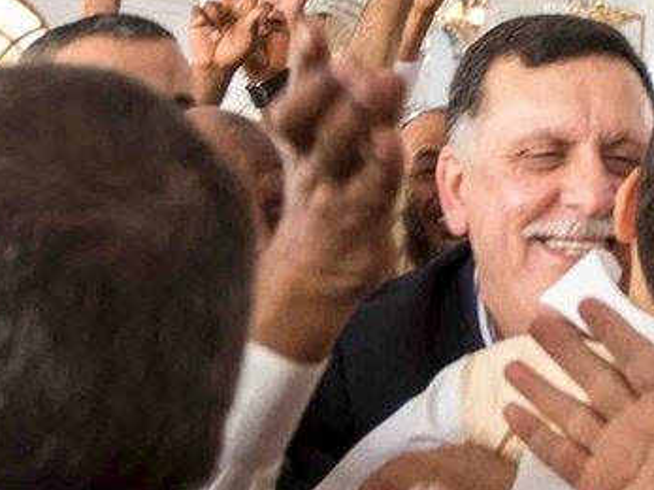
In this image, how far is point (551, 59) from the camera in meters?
2.69

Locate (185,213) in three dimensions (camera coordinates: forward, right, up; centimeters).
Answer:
(116, -9, 2)

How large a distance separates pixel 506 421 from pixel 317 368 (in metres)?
0.30

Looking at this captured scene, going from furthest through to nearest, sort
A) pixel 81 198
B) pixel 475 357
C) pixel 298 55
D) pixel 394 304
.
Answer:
pixel 394 304
pixel 475 357
pixel 298 55
pixel 81 198

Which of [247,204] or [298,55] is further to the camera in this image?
[298,55]

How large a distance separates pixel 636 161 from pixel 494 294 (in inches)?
12.2

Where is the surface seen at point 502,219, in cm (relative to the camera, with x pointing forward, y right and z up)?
(262, 25, 4)

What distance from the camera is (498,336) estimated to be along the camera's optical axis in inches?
103

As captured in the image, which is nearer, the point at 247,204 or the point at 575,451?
the point at 247,204

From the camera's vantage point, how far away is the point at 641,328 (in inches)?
73.9

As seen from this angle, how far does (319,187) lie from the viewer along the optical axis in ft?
5.00

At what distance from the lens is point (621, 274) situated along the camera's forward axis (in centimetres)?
218

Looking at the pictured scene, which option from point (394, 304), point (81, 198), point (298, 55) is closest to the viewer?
point (81, 198)

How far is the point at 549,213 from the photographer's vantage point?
2.61m

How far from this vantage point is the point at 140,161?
1.16m

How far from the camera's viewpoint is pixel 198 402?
1167 millimetres

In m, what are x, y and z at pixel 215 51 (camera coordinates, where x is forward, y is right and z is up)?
(3.32, -0.20, 0.35)

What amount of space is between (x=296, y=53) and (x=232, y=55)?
184 cm

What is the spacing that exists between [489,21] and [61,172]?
58.4 feet

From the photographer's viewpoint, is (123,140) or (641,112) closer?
(123,140)

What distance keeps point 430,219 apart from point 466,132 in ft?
2.97

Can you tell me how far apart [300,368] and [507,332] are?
1063 mm

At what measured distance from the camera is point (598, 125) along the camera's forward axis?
264 cm
